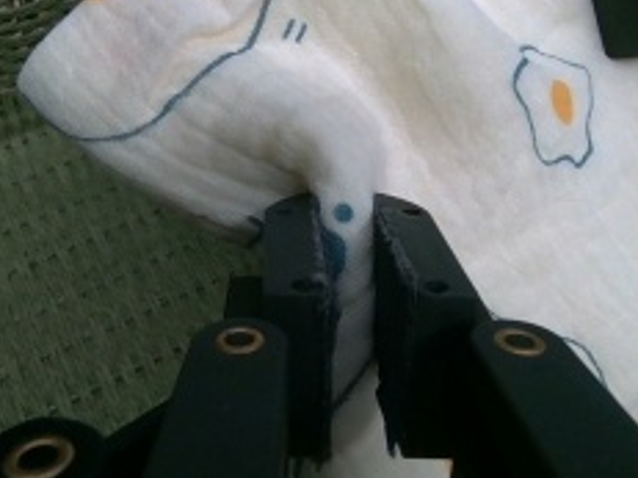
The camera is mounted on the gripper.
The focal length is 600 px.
**Taking depth into account, what's the distance between the fabric seen at <479, 56> and the surface at <636, 374>? Measure in centimetres. Number only.**
6.6

**Guess how far the fabric seen at <479, 56> is from the lens. Measure in centimetres. Number only.**
10.8

**Tell me how far into the scene the surface at <109, 81> sits, measured from the camera. Measure in centimetres. Number only.**
9.1

**What's the 3D distance the surface at <109, 81> to the surface at <537, 147>? Measure in centimetres. Number only.**
7.9

**From where this photo was taken, how far away is the surface at <537, 147>? Measure in centimetres. Number only.**
11.7

